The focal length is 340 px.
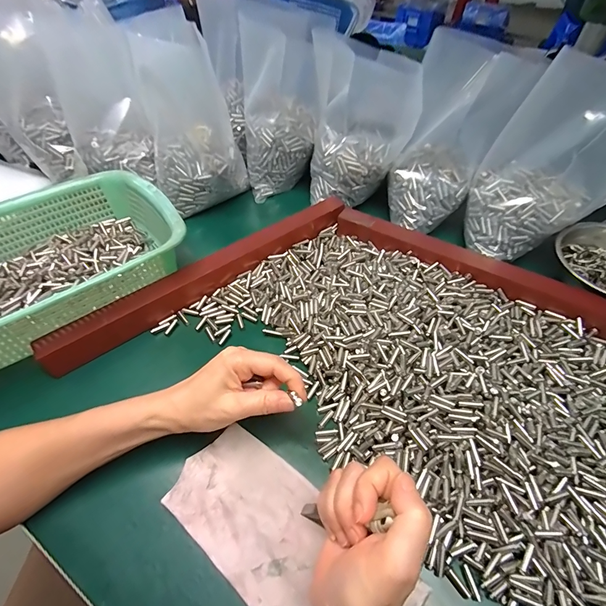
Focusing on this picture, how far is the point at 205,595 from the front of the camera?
243 mm

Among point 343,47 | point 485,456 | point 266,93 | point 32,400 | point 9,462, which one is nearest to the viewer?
point 9,462

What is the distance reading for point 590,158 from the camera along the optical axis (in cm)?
36.3

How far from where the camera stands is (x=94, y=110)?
0.50 metres

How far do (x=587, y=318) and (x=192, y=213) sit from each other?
523mm

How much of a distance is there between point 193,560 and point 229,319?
0.735ft

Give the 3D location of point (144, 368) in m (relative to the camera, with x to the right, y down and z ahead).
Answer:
(-0.171, 0.071, 0.372)

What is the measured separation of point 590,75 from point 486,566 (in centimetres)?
43.3

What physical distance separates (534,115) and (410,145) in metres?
0.14

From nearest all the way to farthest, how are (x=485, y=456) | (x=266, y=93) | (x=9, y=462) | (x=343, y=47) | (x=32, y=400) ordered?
1. (x=9, y=462)
2. (x=485, y=456)
3. (x=32, y=400)
4. (x=343, y=47)
5. (x=266, y=93)

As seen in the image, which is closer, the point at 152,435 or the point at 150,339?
the point at 152,435

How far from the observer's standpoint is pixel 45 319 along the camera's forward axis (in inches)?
12.97

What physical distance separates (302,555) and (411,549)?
0.380 feet

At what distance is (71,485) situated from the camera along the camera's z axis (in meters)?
0.28

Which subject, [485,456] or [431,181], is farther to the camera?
[431,181]

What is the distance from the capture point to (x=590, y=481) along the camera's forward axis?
0.28 metres

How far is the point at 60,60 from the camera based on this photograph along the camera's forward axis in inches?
18.70

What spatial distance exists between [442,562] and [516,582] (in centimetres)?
5.2

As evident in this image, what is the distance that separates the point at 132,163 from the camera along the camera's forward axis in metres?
0.50

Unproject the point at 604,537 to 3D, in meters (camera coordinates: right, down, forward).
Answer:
(0.225, 0.175, 0.257)

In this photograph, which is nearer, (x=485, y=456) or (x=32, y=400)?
(x=485, y=456)

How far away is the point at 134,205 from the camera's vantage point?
1.596ft

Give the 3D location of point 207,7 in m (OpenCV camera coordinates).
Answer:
(-0.135, -0.418, 0.486)
